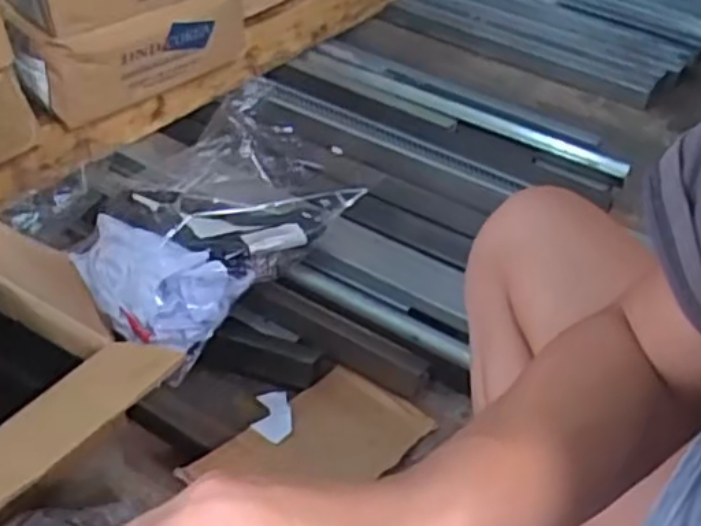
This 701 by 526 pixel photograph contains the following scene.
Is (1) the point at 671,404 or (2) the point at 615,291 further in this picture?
(2) the point at 615,291

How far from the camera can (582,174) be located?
1265 millimetres

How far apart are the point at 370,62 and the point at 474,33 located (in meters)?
0.388

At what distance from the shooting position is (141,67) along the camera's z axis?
42.49 inches

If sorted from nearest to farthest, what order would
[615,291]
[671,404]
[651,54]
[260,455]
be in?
[671,404], [615,291], [260,455], [651,54]

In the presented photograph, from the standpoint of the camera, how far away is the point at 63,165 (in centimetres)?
111.1

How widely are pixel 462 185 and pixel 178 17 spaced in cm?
46.2

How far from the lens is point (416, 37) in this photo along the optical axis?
1703 millimetres

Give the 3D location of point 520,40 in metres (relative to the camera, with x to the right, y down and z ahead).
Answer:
(0.364, -0.475, 1.719)

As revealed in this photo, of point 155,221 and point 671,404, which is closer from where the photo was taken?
point 671,404

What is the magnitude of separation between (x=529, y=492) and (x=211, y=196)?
746 mm

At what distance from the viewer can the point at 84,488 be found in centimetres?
87.7

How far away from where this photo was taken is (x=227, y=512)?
0.977ft

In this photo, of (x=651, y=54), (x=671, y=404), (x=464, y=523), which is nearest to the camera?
(x=464, y=523)

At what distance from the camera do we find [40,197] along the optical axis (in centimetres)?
103.3

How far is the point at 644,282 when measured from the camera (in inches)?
18.53

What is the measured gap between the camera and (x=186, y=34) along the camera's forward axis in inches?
43.32

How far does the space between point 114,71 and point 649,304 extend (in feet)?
2.633

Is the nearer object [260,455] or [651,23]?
[260,455]

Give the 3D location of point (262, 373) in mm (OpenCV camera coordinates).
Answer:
(-107, 134, 986)

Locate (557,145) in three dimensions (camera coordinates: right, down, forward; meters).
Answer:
(0.328, -0.185, 1.273)

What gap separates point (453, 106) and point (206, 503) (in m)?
1.131

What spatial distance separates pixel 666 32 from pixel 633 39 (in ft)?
0.259
